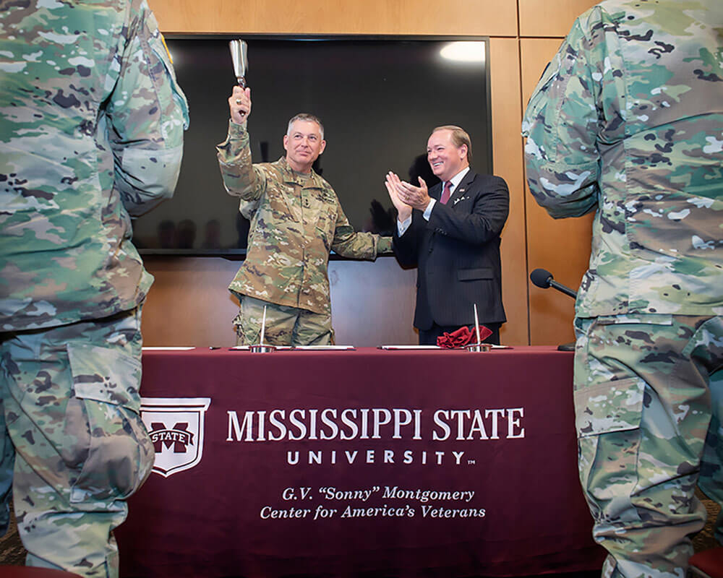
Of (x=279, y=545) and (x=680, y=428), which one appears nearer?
(x=680, y=428)

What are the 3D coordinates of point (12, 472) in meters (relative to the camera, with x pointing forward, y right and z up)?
(1.03, -0.65, -0.34)

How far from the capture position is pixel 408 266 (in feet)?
10.7

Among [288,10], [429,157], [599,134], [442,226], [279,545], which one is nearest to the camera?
[599,134]

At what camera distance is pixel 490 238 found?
239 cm

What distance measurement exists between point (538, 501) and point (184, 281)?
241 centimetres

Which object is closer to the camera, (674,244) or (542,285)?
(674,244)

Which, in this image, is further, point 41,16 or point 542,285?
point 542,285

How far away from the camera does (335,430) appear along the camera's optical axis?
1488 millimetres

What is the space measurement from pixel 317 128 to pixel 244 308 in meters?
0.93

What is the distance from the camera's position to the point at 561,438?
155 cm

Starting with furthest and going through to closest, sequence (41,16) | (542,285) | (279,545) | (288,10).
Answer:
(288,10) → (542,285) → (279,545) → (41,16)

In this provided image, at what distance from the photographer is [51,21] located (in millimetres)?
1023

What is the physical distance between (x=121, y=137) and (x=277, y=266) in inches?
52.4

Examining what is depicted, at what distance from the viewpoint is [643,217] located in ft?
3.61

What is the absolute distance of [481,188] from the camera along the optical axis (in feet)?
8.19

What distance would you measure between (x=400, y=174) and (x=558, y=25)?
1394 mm

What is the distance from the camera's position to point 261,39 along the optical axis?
3.16 meters

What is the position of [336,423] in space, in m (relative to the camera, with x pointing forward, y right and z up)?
(1.49, -0.07, -0.36)

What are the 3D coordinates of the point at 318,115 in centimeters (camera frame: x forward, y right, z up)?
(317, -25, 100)

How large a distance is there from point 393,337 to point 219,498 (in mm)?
1941

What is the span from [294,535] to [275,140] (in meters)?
2.27

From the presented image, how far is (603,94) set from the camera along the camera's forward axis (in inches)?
45.4
